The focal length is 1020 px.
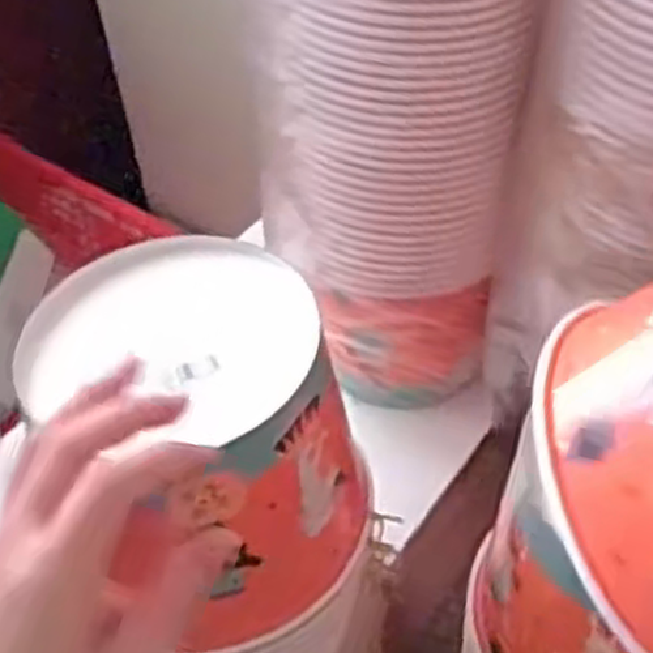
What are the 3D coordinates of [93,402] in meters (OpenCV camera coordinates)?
(-0.081, 0.025, 0.379)

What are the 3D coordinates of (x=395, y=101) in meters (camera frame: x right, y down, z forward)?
(0.039, -0.129, 0.576)

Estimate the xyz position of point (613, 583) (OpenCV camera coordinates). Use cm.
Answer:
(9.1, 8.1, 32.6)

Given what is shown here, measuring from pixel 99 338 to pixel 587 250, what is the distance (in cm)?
25.5

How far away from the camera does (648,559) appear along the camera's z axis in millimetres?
318

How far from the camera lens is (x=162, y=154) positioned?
1286mm

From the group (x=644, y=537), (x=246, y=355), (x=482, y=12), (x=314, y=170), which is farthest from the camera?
(x=314, y=170)

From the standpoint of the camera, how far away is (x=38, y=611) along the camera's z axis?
35.0cm

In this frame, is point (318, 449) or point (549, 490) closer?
point (549, 490)

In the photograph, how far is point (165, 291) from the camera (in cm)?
49.0

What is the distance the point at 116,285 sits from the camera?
1.612ft

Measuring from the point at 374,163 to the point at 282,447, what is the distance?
21.8 cm

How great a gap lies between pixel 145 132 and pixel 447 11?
0.79 metres

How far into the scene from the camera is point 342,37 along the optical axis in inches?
21.64

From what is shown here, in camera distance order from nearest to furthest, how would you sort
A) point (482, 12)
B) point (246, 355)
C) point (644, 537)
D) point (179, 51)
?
1. point (644, 537)
2. point (246, 355)
3. point (482, 12)
4. point (179, 51)

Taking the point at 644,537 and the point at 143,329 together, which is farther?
the point at 143,329

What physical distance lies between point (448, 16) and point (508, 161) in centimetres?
9.6

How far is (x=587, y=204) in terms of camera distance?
0.53 meters

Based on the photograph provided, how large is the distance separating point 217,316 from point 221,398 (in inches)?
1.74

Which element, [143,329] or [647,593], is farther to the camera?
[143,329]

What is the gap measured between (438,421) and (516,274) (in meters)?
0.15

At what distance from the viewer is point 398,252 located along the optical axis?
642 millimetres

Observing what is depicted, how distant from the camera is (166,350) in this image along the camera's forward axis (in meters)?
0.47
